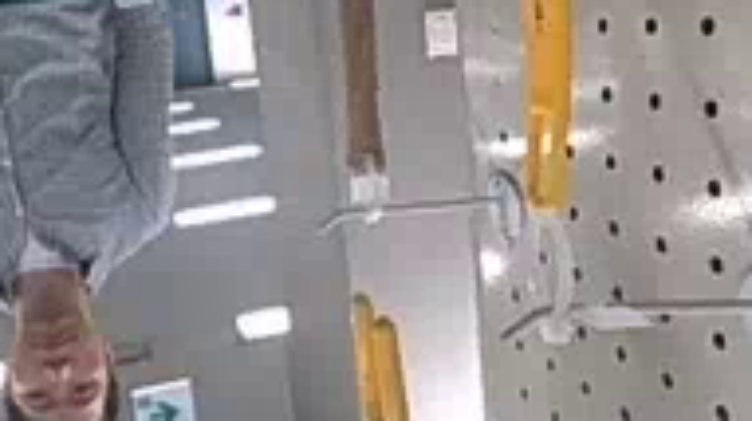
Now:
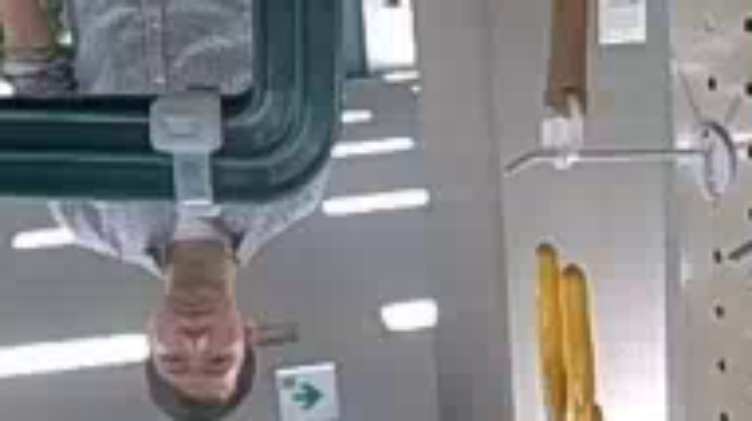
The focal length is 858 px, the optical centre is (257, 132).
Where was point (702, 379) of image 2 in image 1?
[509, 406]
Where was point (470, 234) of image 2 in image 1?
[315, 242]
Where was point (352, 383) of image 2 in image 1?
[209, 397]
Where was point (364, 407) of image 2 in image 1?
[221, 420]
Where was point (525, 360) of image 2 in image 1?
hidden
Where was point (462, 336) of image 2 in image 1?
[312, 341]
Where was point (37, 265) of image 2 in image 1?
out of view
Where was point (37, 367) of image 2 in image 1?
out of view
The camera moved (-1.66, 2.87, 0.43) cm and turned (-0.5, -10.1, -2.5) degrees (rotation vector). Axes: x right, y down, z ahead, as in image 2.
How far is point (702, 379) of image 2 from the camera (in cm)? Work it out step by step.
Same point in image 1: (509, 406)
Lens distortion: small
Without the rotation = (509, 406) rotated by (0.5, 10.1, 2.5) degrees = (670, 432)
Parallax in y = 432 - 379 = 53 px
Pixels from centre = 432 - 132 = 300 px
Depth = (focal length × move down - pixels from centre × move ahead) / parallax = (858 × 2.87 - 300 × 0.43) / 53 = (2462.46 - 129) / 53 = 2333.46 / 53 = 44.0 cm
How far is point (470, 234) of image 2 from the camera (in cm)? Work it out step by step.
Same point in image 1: (315, 242)
Lens distortion: small
Without the rotation = (315, 242) rotated by (0.5, 10.1, 2.5) degrees = (465, 243)
Parallax in y = 243 - 234 = 9 px, too small to triangulate
Depth ≈ 258.3 cm
